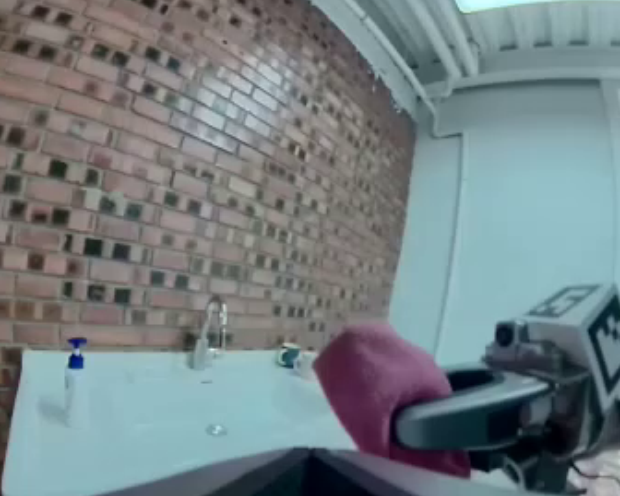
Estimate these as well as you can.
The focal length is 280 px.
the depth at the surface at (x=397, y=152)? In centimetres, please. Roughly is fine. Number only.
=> 191
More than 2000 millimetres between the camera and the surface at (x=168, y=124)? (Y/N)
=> N
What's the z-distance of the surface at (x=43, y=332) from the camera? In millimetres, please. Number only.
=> 529
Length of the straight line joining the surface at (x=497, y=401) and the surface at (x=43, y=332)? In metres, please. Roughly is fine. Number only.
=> 0.90
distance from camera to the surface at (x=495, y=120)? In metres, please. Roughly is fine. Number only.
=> 1.77
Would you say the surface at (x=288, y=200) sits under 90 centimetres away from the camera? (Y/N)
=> N
